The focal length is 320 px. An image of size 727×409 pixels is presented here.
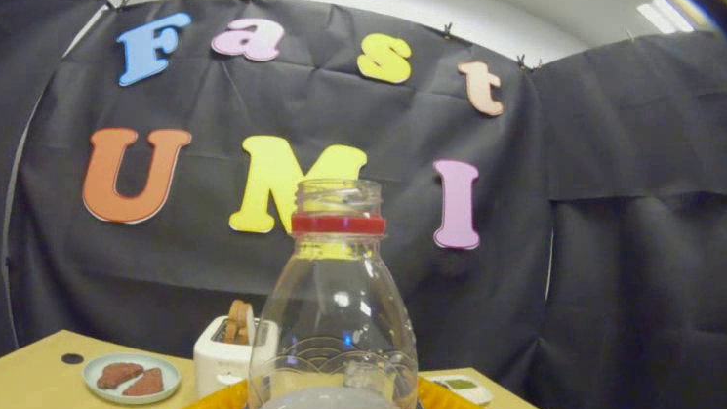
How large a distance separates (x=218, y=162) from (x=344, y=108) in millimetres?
397

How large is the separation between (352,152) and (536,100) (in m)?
0.93

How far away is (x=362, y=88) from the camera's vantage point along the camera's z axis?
93.6cm

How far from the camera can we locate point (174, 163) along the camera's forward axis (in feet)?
2.35

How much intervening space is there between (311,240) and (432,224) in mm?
808

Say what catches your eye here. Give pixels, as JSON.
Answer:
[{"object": "pale wooden table", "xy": [20, 404]}]

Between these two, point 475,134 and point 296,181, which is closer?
point 296,181

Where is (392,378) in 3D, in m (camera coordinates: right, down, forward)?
(0.011, 0.062, 0.087)

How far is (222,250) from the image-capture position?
0.70 metres

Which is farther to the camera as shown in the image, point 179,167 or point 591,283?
point 591,283

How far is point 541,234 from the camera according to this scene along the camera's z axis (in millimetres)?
1026

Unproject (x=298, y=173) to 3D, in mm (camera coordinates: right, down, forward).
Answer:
(-164, -95, 805)

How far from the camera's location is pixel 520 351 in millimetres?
919

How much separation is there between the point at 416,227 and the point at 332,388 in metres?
0.80

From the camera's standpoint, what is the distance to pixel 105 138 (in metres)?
0.67

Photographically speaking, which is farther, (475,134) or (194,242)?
(475,134)

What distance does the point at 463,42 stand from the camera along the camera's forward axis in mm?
1150

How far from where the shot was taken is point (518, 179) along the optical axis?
105.3 centimetres
